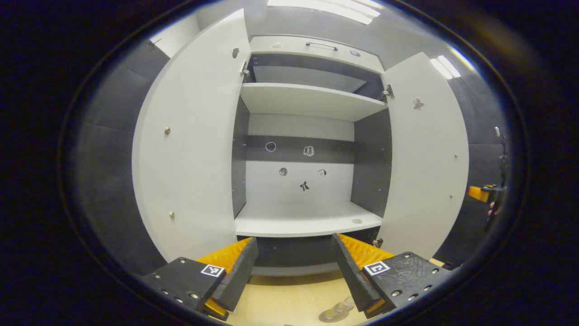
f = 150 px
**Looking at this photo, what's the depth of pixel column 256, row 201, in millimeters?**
The depth is 614 millimeters.

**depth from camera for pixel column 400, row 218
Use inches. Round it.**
Somewhere near 12 inches.

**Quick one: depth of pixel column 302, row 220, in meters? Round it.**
It's about 0.45 meters away.

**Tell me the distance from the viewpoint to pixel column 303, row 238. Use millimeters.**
Somewhere near 634 millimeters.

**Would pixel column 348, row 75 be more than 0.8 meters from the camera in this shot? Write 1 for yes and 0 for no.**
0

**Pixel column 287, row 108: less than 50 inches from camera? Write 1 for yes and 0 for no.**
1

